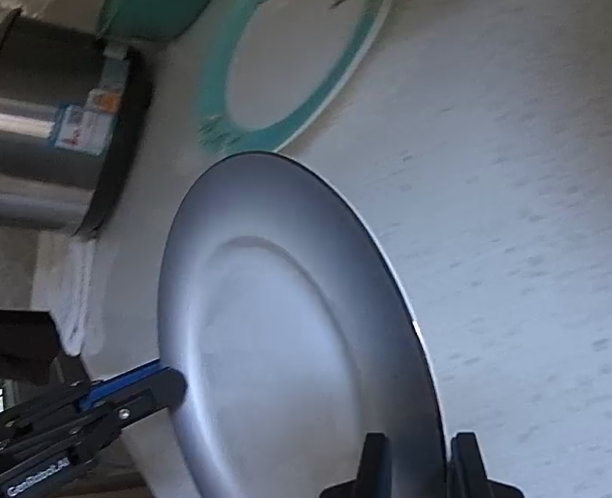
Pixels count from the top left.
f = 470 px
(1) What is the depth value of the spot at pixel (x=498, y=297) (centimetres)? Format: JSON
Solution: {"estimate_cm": 14.9}
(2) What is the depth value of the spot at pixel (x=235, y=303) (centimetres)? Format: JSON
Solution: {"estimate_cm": 19.2}
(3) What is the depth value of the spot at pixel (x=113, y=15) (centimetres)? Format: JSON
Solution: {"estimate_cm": 39.9}
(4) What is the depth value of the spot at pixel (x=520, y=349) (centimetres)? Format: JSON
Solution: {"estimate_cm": 13.9}
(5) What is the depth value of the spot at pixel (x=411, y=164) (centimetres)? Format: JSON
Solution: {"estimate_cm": 18.9}
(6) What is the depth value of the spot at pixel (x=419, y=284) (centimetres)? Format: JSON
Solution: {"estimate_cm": 17.6}
